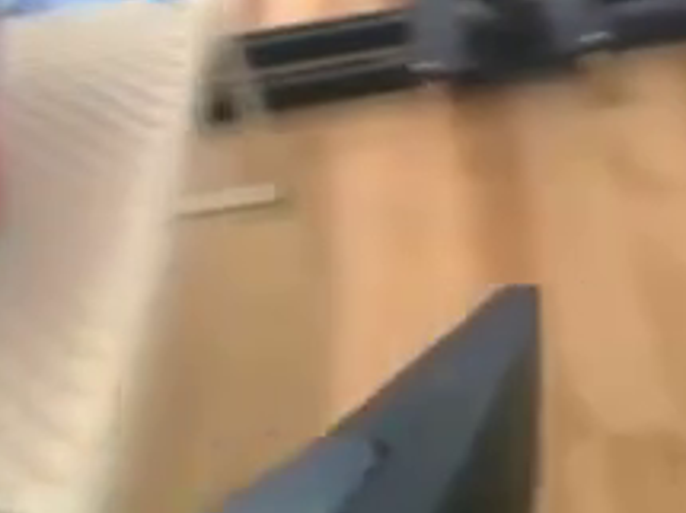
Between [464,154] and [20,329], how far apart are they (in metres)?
0.303

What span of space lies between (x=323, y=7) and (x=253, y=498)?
2.347ft

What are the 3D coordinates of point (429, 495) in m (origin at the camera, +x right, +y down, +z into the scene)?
(0.006, 0.014, 0.065)

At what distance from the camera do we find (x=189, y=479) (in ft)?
1.644

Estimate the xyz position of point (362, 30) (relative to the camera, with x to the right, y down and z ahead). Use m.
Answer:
(0.014, -0.155, 0.715)

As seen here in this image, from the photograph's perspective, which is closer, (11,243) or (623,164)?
(11,243)

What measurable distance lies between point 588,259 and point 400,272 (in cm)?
10.0

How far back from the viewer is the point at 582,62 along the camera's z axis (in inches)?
25.80

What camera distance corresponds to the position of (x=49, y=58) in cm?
52.4

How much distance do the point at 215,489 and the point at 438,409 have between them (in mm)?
429

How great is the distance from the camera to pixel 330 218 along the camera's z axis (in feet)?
1.988

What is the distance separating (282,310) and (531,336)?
1.546ft

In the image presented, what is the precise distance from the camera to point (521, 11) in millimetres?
638

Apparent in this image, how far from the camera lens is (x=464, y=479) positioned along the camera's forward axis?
0.219 ft

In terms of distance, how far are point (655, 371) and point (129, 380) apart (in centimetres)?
23.3

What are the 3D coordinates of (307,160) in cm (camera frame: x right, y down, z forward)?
(-1.8, -5.9, 65.2)

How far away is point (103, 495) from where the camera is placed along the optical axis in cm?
33.5

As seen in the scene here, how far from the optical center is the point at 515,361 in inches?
3.36

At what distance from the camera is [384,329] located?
0.533 metres
